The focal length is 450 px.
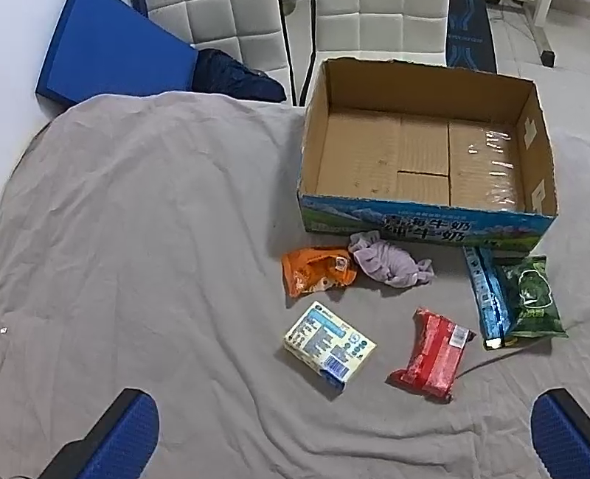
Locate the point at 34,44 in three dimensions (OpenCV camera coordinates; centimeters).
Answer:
(-54.5, -39.9, 75.3)

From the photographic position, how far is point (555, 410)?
0.097 meters

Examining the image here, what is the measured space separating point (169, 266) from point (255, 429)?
262 millimetres

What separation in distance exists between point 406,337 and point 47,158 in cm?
69.7

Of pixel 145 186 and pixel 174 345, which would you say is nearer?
pixel 174 345

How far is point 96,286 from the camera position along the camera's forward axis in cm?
63.0

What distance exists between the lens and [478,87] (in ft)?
2.093

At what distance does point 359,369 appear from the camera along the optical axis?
1.769 ft

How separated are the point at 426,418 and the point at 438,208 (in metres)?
0.258

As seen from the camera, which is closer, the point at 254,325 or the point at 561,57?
the point at 254,325

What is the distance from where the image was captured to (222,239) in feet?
2.134

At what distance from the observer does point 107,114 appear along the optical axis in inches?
30.99

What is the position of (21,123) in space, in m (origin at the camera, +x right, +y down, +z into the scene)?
(-0.552, -0.234, 0.764)

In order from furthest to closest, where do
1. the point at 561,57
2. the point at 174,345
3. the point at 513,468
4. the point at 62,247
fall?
the point at 561,57 > the point at 62,247 > the point at 174,345 > the point at 513,468

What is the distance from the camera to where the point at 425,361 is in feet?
1.679

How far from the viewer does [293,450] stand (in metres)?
0.497

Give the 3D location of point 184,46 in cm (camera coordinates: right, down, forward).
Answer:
(-31.2, -52.6, 112.8)

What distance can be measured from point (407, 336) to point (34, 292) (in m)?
0.569

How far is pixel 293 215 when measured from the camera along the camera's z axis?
26.02 inches

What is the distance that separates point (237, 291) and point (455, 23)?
1672 millimetres

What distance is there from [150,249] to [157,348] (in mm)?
153

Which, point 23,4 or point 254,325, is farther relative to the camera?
point 23,4

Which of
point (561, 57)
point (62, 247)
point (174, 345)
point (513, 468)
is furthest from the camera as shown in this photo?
point (561, 57)
